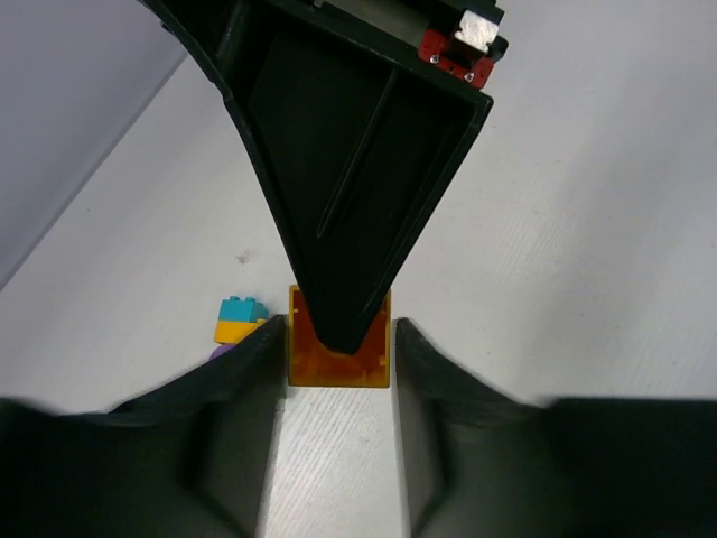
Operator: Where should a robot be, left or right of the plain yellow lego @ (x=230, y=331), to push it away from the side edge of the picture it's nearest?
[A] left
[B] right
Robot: [A]
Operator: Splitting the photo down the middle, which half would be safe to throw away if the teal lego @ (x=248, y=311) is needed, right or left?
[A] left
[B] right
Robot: [B]
